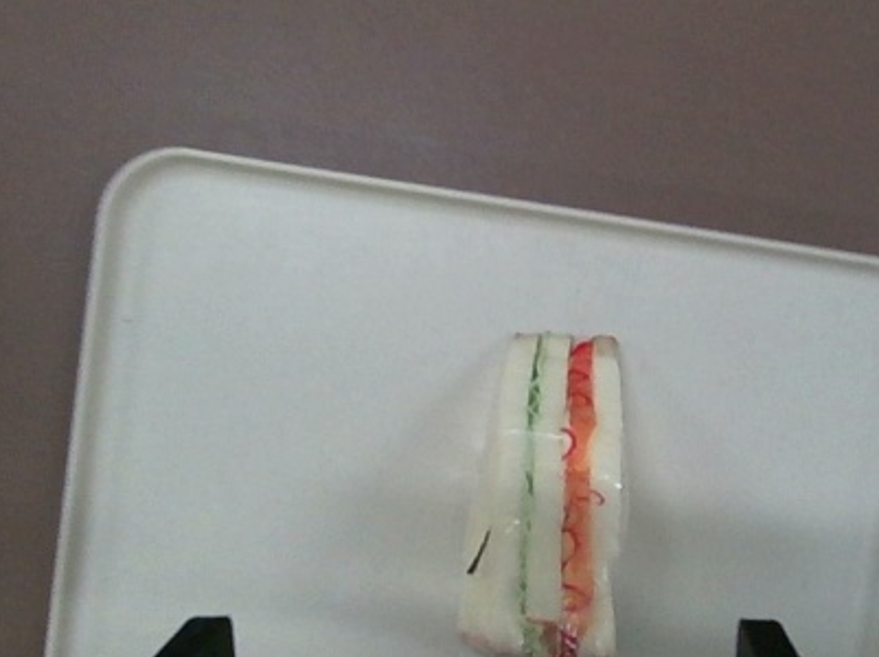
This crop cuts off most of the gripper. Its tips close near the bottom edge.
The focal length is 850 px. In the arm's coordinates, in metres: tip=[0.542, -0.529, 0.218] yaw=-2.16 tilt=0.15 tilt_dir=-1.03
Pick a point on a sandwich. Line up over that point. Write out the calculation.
Sandwich: pixel (546, 504)
Going straight down, the gripper lands at: (494, 483)
Offset right in the picture: about 0.020 m
Offset up in the picture: about -0.007 m
Picture right, in the arm's axes = (cos(yaw), sin(yaw)) = (cos(-2.16), sin(-2.16)) = (-0.556, -0.831)
Picture up, in the arm's axes = (-sin(yaw), cos(yaw)) = (0.831, -0.556)
Move = offset right * picture right + offset up * picture up = 0.020 * (-0.556, -0.831) + (-0.007) * (0.831, -0.556) = (-0.017, -0.013) m
New position = tip + move = (0.542, -0.529) + (-0.017, -0.013) = (0.525, -0.542) m
Length of the move = sqrt((-0.017)^2 + (-0.013)^2) = 0.021 m
Lined up to begin with (within 0.02 m)? 0.021 >= 0.02, so no
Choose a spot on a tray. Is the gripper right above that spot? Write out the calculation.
Tray: pixel (246, 393)
Going straight down, the gripper lands at: (494, 483)
Offset right in the picture: about -0.108 m
Offset up in the picture: about 0.034 m
Picture right, in the arm's axes = (cos(yaw), sin(yaw)) = (cos(-2.16), sin(-2.16)) = (-0.556, -0.831)
Picture up, in the arm's axes = (-sin(yaw), cos(yaw)) = (0.831, -0.556)
Move = offset right * picture right + offset up * picture up = -0.108 * (-0.556, -0.831) + 0.034 * (0.831, -0.556) = (0.088, 0.071) m
New position = tip + move = (0.542, -0.529) + (0.088, 0.071) = (0.630, -0.458) m
Length of the move = sqrt(0.088^2 + 0.071^2) = 0.113 m
Lined up (within 0.02 m)? 0.113 >= 0.02, so no
